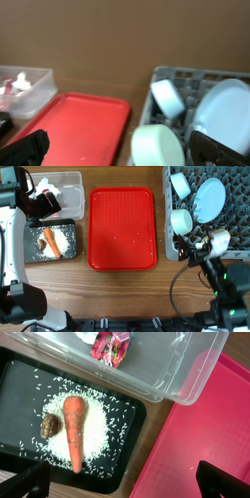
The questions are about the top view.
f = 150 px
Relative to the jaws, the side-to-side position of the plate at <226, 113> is 0.235 m to the right.
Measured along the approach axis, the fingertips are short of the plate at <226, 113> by 0.198 m.
